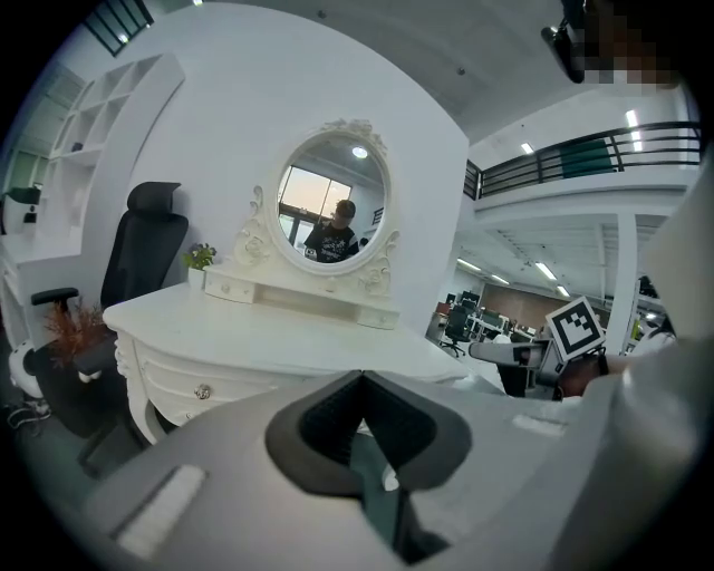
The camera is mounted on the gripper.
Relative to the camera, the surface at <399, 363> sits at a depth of 0.42 metres.
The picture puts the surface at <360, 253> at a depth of 0.68 metres.
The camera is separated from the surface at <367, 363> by 0.39 metres.
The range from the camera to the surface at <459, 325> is 3.43 metres.
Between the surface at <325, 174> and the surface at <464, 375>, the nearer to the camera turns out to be the surface at <464, 375>.
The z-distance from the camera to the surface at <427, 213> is 0.77 metres.
